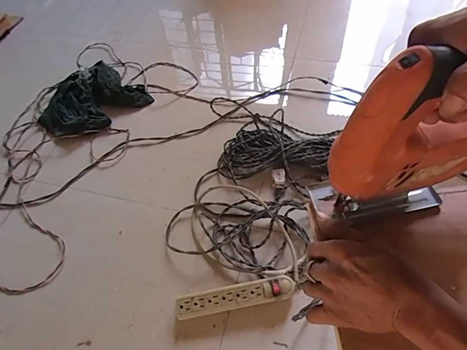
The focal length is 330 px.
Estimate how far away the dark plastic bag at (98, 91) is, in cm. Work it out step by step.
Edges: (52, 135), (143, 84)
Physical span ≈ 32.9 cm
Apparent span = sqrt((143 - 52)^2 + (135 - 84)^2) = 104 px
Depth = focal length * physical span / apparent span = 330 * 32.9 / 104 = 104.4 cm
